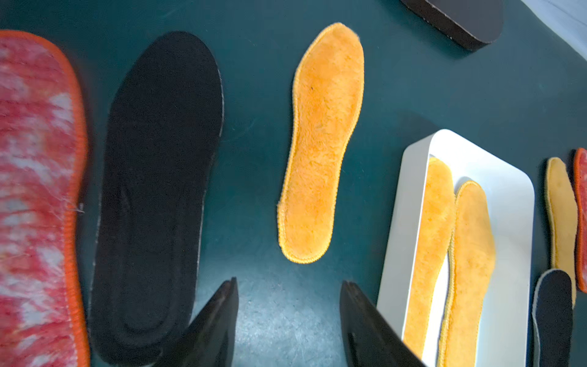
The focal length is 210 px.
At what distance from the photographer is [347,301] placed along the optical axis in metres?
0.085

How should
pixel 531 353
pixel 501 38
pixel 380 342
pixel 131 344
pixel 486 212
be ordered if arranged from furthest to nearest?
pixel 501 38 → pixel 531 353 → pixel 486 212 → pixel 131 344 → pixel 380 342

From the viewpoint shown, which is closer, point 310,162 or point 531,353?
point 310,162

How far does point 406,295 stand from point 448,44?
31.3cm

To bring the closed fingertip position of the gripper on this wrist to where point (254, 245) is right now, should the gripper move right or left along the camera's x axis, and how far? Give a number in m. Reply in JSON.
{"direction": "left", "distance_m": 0.032}

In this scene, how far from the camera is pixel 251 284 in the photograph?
177mm

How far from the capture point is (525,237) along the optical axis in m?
0.247

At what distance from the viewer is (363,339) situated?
70mm

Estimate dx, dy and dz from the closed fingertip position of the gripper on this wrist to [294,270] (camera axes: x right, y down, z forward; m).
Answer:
(0.003, 0.029, 0.095)

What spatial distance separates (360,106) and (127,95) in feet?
0.692

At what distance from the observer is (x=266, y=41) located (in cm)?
20.0

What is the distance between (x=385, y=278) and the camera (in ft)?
0.694

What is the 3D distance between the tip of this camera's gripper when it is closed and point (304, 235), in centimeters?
9.6

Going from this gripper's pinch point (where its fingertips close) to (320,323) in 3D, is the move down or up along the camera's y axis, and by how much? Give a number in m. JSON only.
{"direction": "down", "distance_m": 0.078}

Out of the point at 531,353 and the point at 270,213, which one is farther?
the point at 531,353

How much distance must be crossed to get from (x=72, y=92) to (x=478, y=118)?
0.447m

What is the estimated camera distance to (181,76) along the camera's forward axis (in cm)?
17.0

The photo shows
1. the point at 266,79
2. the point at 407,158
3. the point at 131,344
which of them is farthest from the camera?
the point at 407,158

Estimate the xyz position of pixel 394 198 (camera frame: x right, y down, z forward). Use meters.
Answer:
(0.118, 0.022, 0.235)

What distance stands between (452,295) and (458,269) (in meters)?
0.030

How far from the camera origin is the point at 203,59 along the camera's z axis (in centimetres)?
17.7

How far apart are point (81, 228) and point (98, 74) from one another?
108 mm

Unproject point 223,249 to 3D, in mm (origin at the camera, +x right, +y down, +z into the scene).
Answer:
(-57, 56, 173)

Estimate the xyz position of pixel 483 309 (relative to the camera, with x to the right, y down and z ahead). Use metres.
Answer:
(0.243, 0.155, 0.258)

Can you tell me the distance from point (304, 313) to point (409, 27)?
33.7 centimetres

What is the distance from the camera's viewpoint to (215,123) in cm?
17.4

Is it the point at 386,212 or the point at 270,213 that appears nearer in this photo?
the point at 270,213
